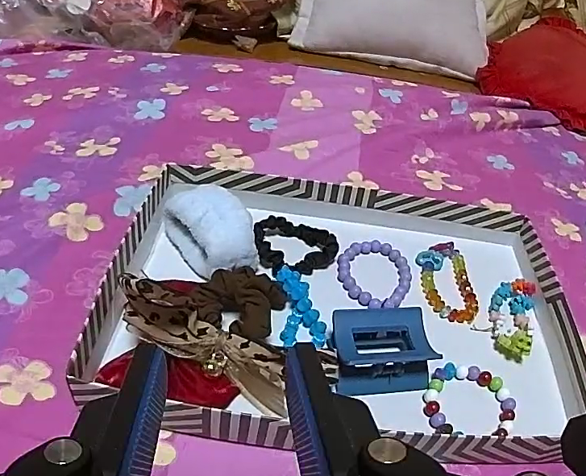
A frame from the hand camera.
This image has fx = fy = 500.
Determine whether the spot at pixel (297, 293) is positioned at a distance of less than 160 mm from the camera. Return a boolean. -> False
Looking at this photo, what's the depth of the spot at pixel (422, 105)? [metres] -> 0.654 m.
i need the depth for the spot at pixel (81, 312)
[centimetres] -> 32.2 cm.
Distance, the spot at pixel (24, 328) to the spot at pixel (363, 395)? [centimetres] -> 23.2 cm.
